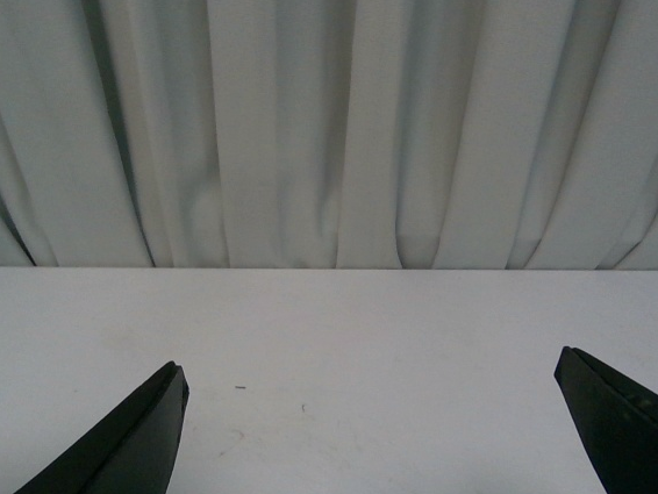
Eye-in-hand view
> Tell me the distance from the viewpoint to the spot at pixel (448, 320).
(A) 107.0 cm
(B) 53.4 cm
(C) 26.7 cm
B
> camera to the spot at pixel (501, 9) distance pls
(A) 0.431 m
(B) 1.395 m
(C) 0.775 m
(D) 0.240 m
A
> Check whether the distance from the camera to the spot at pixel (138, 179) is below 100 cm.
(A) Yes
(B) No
A
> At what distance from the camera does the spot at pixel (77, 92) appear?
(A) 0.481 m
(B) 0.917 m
A
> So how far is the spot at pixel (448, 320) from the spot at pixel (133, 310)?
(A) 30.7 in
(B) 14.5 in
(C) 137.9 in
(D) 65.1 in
B
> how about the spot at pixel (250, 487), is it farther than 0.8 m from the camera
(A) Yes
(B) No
B
